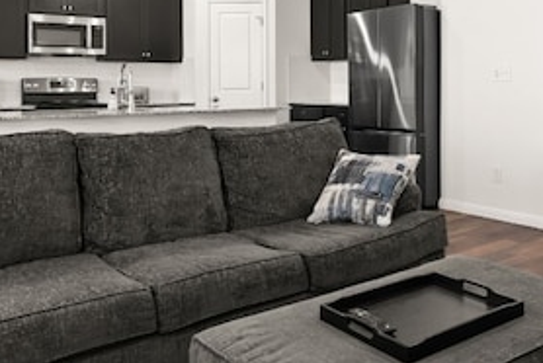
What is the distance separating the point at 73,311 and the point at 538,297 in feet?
4.46

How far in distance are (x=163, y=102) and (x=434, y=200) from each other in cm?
353

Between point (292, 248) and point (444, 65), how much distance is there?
3119mm

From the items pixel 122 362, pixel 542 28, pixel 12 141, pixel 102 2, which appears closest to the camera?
pixel 122 362

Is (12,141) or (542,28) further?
(542,28)

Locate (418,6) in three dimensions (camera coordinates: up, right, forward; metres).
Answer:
(1.47, 1.24, 4.82)

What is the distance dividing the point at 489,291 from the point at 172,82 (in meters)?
6.01

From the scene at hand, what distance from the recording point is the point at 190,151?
279cm

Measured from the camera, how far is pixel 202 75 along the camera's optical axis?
684 centimetres

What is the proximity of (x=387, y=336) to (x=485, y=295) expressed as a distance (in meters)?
0.43

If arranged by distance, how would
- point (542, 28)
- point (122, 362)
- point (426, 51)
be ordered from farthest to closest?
1. point (426, 51)
2. point (542, 28)
3. point (122, 362)

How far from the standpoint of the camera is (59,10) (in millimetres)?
6369

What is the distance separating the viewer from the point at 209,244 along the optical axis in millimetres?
2547

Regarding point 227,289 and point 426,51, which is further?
point 426,51

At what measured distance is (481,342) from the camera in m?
1.46

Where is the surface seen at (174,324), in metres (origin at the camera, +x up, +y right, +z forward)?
(-0.45, -0.30, 2.12)

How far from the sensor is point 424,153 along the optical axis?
501 centimetres

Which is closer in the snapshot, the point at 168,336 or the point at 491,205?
the point at 168,336

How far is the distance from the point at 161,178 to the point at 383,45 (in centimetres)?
309

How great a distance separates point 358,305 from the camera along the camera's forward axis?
173 centimetres

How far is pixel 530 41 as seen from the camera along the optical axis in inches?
165

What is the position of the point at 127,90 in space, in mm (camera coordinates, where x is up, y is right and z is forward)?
(1039, -1558, 6910)

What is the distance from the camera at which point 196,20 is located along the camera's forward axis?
6.76 metres
